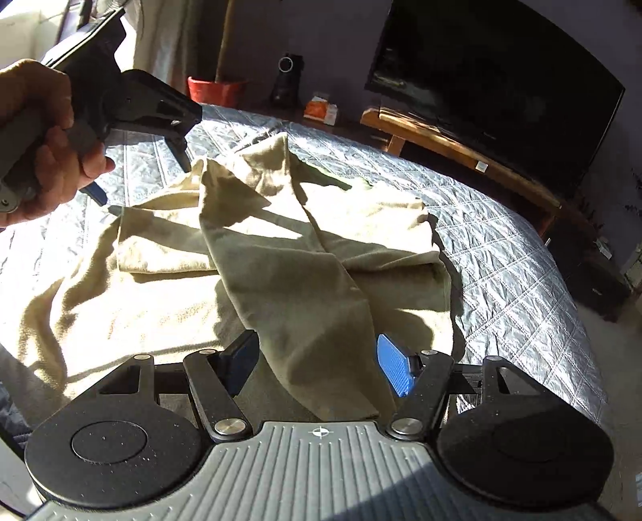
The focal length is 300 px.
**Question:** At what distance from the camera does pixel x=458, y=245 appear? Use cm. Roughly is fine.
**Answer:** 39 cm

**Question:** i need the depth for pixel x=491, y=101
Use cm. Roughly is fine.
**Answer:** 87 cm

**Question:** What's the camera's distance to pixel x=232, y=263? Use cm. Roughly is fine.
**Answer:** 22 cm

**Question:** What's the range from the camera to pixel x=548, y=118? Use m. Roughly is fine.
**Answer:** 0.82 m

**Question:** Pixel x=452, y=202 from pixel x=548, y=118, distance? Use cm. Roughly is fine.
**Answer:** 89 cm

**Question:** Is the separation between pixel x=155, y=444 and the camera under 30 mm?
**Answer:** no

